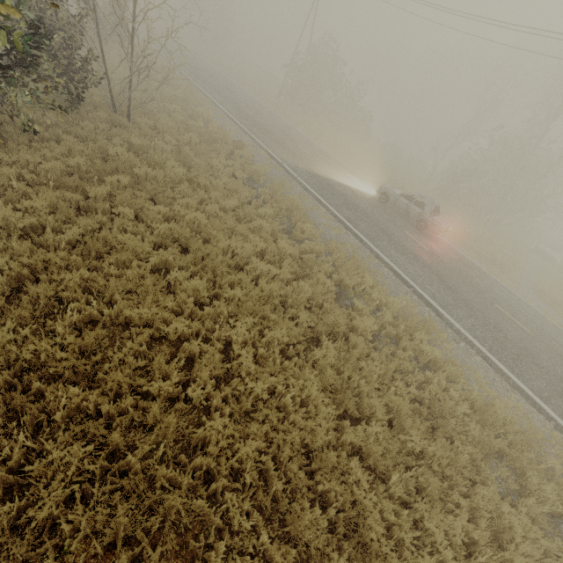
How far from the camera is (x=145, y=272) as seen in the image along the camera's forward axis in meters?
5.90

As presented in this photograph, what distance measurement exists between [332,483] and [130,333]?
4120 mm

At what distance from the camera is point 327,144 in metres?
24.4

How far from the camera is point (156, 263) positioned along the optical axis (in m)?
6.42

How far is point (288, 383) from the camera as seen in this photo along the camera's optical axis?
539 centimetres

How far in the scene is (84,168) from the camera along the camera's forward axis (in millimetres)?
7410

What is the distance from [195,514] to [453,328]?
877 cm

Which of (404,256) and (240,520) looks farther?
(404,256)

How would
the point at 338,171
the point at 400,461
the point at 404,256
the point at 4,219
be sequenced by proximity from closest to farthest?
the point at 400,461 → the point at 4,219 → the point at 404,256 → the point at 338,171

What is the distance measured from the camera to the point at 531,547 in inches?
173

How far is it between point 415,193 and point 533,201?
1412 centimetres

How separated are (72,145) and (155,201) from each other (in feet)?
10.9

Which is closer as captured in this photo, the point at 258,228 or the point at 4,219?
the point at 4,219

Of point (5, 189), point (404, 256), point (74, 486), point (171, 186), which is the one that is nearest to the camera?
point (74, 486)

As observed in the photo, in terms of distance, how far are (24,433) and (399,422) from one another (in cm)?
595

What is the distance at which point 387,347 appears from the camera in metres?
7.29

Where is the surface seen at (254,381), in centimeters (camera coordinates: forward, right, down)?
(498, -48, 177)

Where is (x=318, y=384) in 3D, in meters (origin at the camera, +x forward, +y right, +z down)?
(5.40, 0.70, 1.98)
